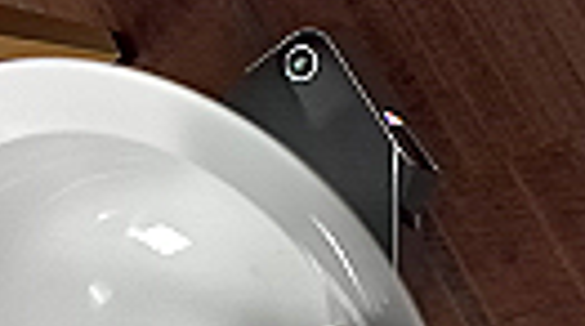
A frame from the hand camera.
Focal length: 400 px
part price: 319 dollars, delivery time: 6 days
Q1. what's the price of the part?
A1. 319 dollars

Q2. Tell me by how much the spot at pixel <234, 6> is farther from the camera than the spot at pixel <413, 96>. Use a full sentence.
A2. The difference in camera distance, the spot at pixel <234, 6> minus the spot at pixel <413, 96>, is 0.145 m.

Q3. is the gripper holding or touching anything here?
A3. can't tell, no gripper fingers are clearly visible

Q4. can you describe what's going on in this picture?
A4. a shiny, rounded white object like a bowl fills the lower left, seen up close. behind it is a dark grey panel with a rounded corner and a ringed circle near the top, with another small dark piece beside it. the background is dark reddish-brown with thin lines like floorboards, and there's a bit of lighter tan at the top left.

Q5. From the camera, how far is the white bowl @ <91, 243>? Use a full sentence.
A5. The z-distance from the camera to the white bowl @ <91, 243> is 0.174 m.

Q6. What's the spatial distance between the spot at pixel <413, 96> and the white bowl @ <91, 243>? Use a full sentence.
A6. The real-world distance between the spot at pixel <413, 96> and the white bowl @ <91, 243> is approximately 0.753 m.

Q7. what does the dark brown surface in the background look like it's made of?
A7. wood, or something wood-look

